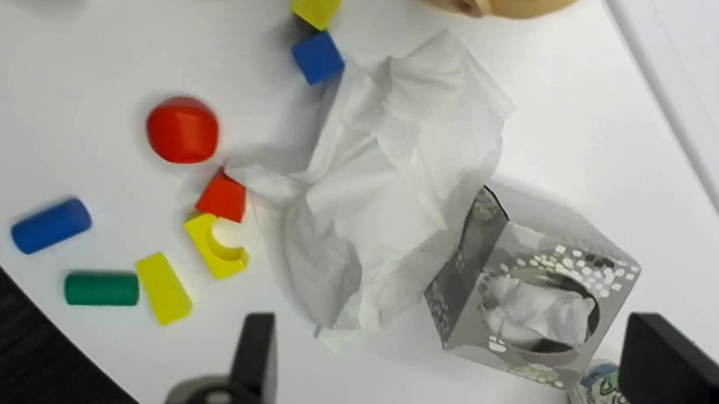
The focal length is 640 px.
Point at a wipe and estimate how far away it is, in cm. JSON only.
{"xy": [374, 204], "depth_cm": 54.0}
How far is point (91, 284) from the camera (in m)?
0.58
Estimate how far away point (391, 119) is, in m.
0.49
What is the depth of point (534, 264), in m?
0.46
